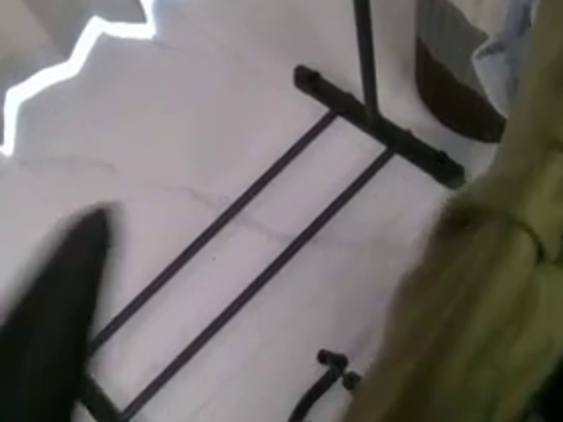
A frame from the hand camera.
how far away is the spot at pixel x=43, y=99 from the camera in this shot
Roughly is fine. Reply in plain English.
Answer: The depth is 144 cm.
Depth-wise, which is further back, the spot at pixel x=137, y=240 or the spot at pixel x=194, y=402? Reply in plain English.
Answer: The spot at pixel x=137, y=240 sits farther back.
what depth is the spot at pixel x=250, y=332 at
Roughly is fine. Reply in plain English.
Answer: I'd say 111 cm.
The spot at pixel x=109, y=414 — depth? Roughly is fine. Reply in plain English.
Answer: Its depth is about 106 cm.
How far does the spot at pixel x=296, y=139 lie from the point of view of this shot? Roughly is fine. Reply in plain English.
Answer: I'd estimate 127 cm.
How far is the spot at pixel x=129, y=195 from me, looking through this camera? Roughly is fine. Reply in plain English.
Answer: It's 128 cm away.
